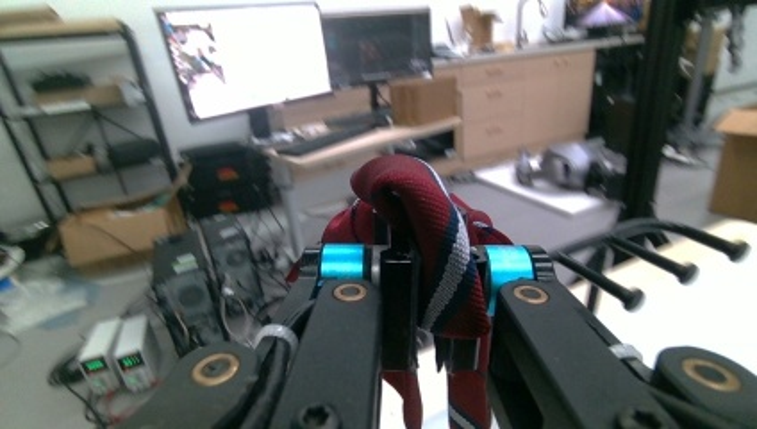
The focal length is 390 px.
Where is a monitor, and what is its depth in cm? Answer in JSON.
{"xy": [245, 50], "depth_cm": 140.2}
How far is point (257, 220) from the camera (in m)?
2.509
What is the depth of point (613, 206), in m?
2.184
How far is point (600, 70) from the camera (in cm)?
319.8
